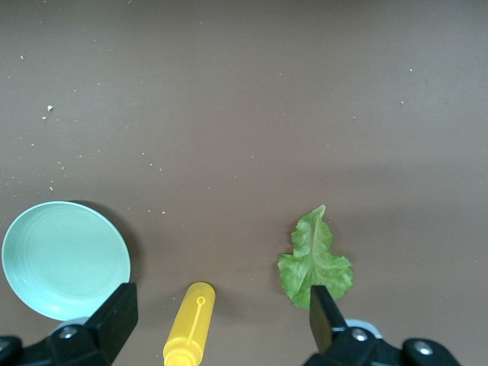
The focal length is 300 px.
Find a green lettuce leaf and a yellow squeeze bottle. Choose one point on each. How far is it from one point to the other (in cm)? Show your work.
Green lettuce leaf: at (310, 266), depth ≈ 46.3 cm
Yellow squeeze bottle: at (184, 348), depth ≈ 34.0 cm
Difference in the image plane ≈ 18.4 cm
Depth difference = 46.3 - 34.0 = 12.3 cm
Total distance = √(difference in the image plane² + depth difference²) = √(18.4² + 12.3²) = 22.1 cm
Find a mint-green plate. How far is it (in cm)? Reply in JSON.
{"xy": [65, 255], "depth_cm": 46.9}
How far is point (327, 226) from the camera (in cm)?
44.2
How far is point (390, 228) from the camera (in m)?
0.463
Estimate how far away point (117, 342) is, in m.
0.126
